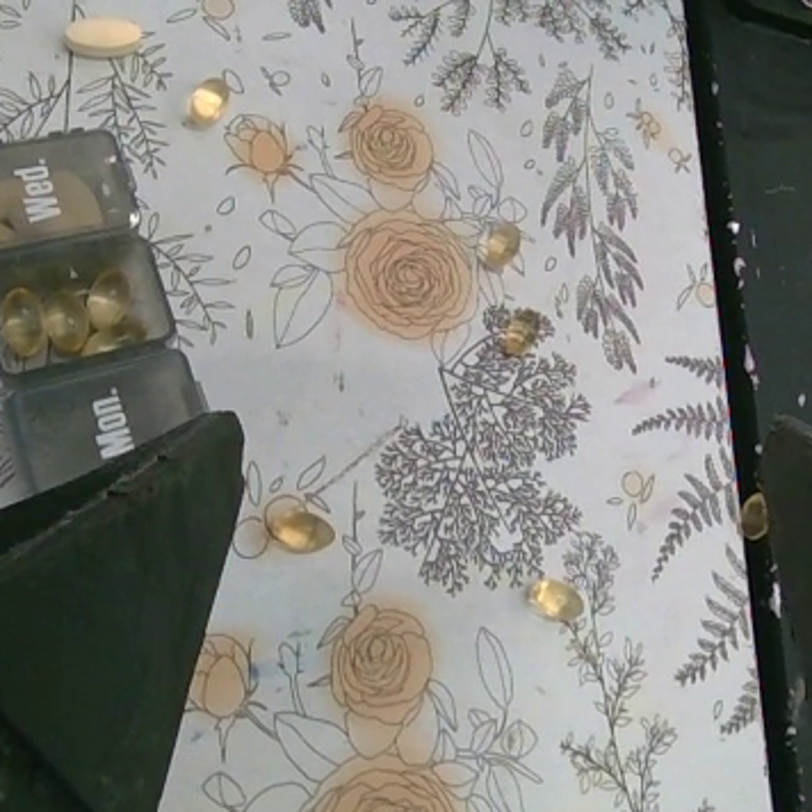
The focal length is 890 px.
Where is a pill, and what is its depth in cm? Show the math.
Pixel: (96, 37)
Opposite edges: (65, 38), (142, 38)
Apparent size = 142 − 65 = 77 px
Physical size ≈ 1.9 cm
Depth = focal length × physical size ÷ apparent size = 890 × 1.9 ÷ 77 = 22.0 cm
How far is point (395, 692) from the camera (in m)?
0.221
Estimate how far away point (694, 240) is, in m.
0.306
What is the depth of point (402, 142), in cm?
27.2
